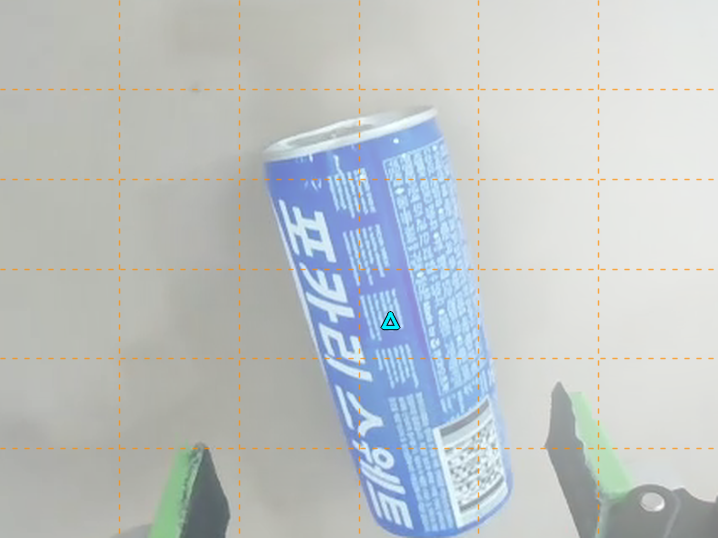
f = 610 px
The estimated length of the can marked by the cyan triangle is 13.6cm.
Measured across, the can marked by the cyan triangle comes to 4.9cm.
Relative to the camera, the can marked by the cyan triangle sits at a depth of 15.9cm.
